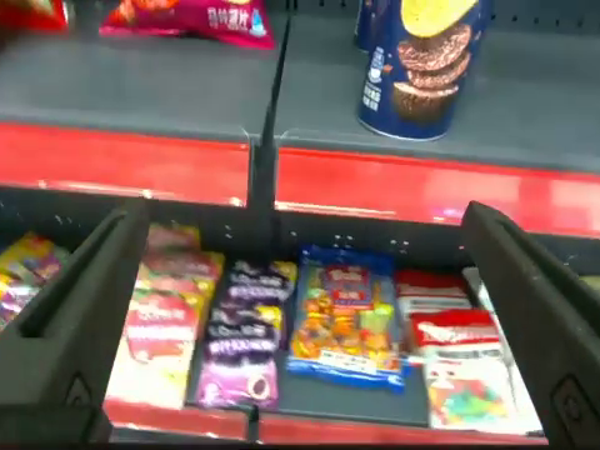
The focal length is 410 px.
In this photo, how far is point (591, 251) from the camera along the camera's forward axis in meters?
0.728

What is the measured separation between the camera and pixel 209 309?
62.4 cm

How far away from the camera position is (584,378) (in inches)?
3.10

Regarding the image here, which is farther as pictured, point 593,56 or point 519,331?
point 593,56

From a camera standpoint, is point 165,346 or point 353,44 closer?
point 353,44

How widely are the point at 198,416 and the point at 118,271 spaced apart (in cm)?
49.5

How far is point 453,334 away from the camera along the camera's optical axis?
595 mm

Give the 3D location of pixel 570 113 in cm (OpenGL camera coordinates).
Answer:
(19.8, 8.2, -30.9)

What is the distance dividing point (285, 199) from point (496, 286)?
162 millimetres

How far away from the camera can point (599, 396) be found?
7.5 cm

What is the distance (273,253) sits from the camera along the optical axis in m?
0.727

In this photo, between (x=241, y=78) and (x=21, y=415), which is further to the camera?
(x=241, y=78)

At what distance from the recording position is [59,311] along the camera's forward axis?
81 millimetres

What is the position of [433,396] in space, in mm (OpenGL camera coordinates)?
(180, -233, -557)

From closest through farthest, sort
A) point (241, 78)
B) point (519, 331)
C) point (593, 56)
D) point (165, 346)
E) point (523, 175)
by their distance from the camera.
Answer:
point (519, 331) < point (523, 175) < point (241, 78) < point (593, 56) < point (165, 346)

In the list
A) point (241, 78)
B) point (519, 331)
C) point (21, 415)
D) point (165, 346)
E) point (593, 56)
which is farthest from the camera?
point (165, 346)

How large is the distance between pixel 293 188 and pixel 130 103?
0.426ft

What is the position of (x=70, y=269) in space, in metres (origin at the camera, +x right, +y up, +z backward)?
(-0.052, -0.010, -0.090)

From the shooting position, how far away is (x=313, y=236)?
0.700 m

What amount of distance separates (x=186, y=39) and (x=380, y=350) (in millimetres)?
461

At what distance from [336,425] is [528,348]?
1.620 ft

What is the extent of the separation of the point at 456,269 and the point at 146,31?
614 millimetres

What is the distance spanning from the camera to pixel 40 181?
263 millimetres
